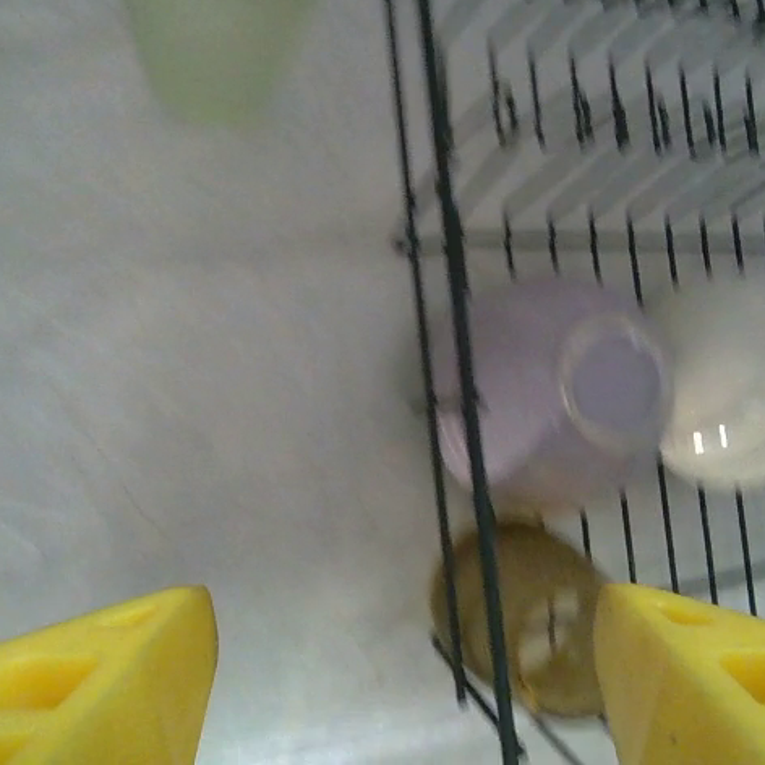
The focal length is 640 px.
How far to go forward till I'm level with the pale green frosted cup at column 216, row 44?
About 10.9 inches along the axis.
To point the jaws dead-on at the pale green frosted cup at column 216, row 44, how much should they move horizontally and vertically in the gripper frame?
Go 3.5 inches left and 3.3 inches up.
